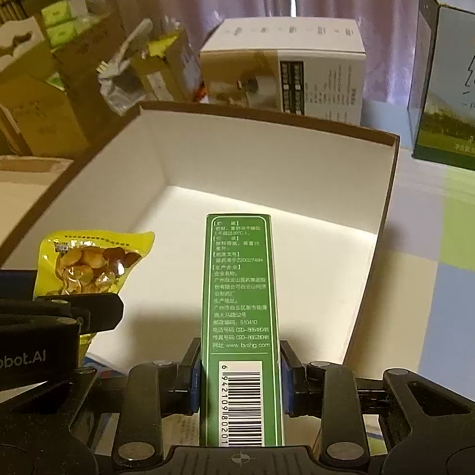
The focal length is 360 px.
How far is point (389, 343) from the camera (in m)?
0.250
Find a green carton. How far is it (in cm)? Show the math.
Pixel: (240, 315)
Edges: (201, 331), (277, 329)
Size in the image = √((277 − 201)² + (331 − 329)²) = 76 px
Actual size ≈ 2.7 cm
Distance = focal length × actual size ÷ size in the image = 360 × 2.7 ÷ 76 = 12.8 cm
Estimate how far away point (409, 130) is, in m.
0.393
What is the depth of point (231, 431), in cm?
10.3
